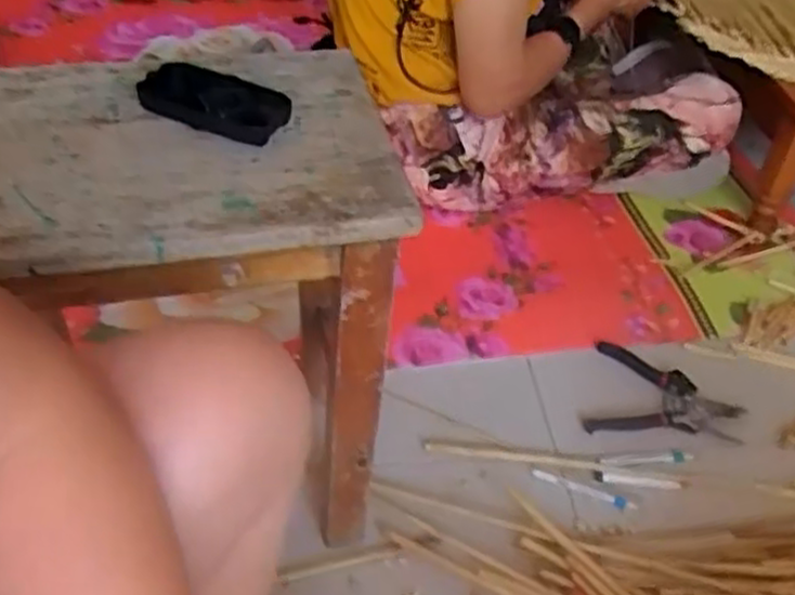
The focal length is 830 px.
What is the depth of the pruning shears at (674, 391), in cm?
101.3
